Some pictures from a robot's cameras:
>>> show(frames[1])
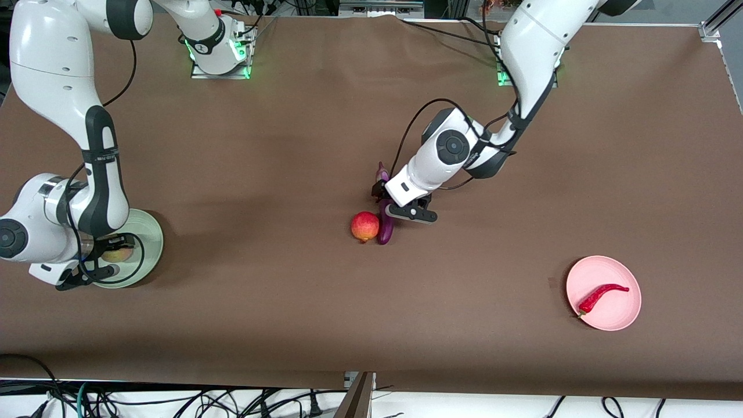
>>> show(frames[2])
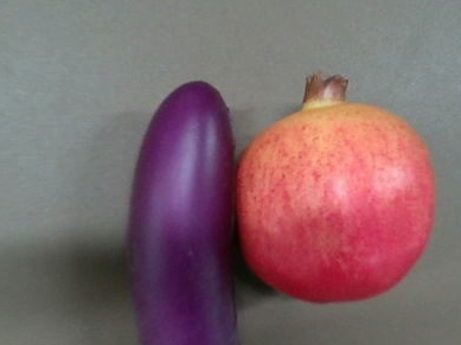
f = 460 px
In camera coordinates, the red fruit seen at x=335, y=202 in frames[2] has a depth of 0.149m.
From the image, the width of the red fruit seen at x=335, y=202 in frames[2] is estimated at 0.071m.
